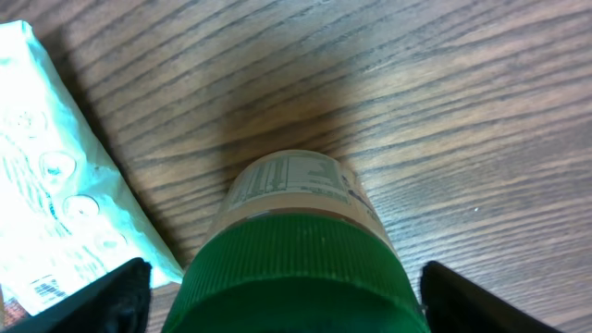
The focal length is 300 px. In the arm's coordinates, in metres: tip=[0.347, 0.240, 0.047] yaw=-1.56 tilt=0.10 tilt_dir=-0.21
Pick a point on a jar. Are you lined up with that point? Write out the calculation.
Jar: at (291, 189)
Where the gripper would land: (291, 201)
Error right in the picture ≈ 0.000 m
Error up in the picture ≈ 0.028 m
Picture right, in the arm's axes = (cos(yaw), sin(yaw)) = (cos(-1.56), sin(-1.56)) = (0.011, -1.000)
Picture up, in the arm's axes = (-sin(yaw), cos(yaw)) = (1.000, 0.011)
Move = error right * picture right + error up * picture up = 0.000 * (0.011, -1.000) + 0.028 * (1.000, 0.011) = (0.028, 0.000) m
Goal = tip + move = (0.347, 0.240) + (0.028, 0.000) = (0.375, 0.240) m
Distance to move = sqrt(0.028^2 + 0.000^2) = 0.028 m
Lined up (within 0.02 m)? 0.028 >= 0.02, so no
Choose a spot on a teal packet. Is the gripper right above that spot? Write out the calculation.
Teal packet: at (55, 213)
Where the gripper would land: (291, 201)
Error right in the picture ≈ -0.094 m
Error up in the picture ≈ 0.006 m (measured in the arm's xy plane; from this camera angle, the point appears below the landing spot)
Picture right, in the arm's axes = (cos(yaw), sin(yaw)) = (cos(-1.56), sin(-1.56)) = (0.011, -1.000)
Picture up, in the arm's axes = (-sin(yaw), cos(yaw)) = (1.000, 0.011)
Move = error right * picture right + error up * picture up = -0.094 * (0.011, -1.000) + 0.006 * (1.000, 0.011) = (0.005, 0.094) m
Goal = tip + move = (0.347, 0.240) + (0.005, 0.094) = (0.352, 0.334) m
Distance to move = sqrt(0.005^2 + 0.094^2) = 0.094 m
Lined up (within 0.02 m)? 0.094 >= 0.02, so no
